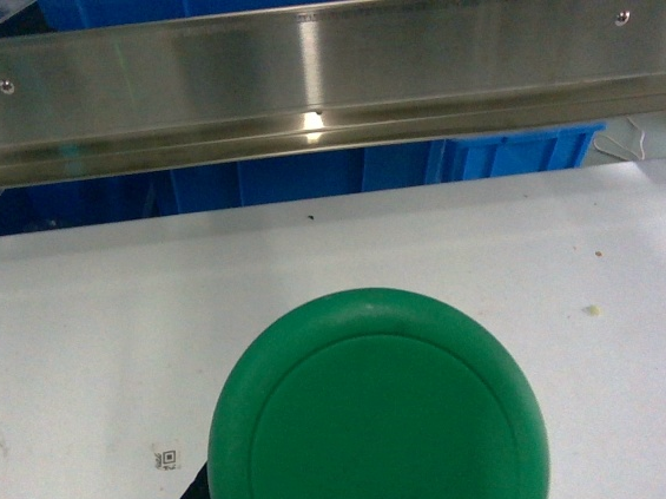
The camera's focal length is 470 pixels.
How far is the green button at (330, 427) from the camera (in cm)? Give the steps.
Physical size: about 4.7 cm
Endpoints: (211, 427), (545, 427)
Size in the image = 545 - 211 = 334 px
Distance from the camera = focal length * physical size / size in the image = 470 * 4.7 / 334 = 6.6 cm
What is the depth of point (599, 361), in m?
0.324
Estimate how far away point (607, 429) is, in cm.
29.3
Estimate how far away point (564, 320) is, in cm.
34.8
